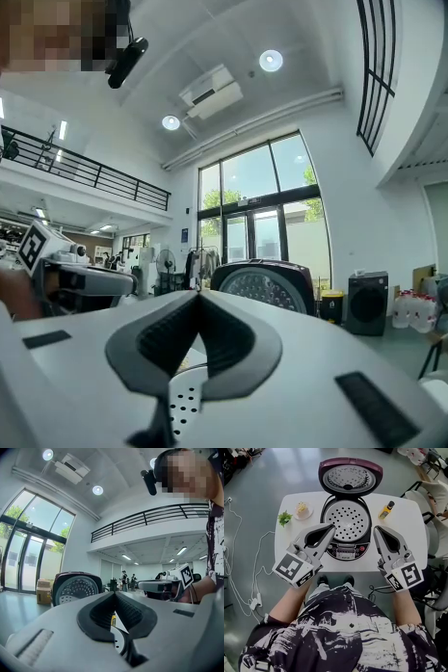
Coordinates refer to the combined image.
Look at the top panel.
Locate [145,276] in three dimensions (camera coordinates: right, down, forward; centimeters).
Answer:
(-269.7, 187.8, 441.6)

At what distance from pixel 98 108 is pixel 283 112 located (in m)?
5.475

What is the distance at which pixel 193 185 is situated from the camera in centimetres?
490.8

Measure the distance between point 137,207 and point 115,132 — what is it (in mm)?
2680

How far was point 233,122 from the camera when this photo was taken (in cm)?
411.1

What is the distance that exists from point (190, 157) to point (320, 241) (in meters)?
4.671

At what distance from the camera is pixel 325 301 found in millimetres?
2166

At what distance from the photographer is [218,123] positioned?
442.5cm

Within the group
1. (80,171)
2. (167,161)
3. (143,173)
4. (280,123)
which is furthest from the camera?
(167,161)

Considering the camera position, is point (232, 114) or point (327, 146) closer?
point (327, 146)

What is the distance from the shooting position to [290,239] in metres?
3.328

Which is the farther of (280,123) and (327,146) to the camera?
(280,123)

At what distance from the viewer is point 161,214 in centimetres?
464.0

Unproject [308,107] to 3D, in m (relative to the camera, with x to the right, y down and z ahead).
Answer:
(2.374, -3.053, 3.037)

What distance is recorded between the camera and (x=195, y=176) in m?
4.989

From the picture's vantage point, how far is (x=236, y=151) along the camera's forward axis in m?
4.414

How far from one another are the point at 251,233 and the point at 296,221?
116.7 cm
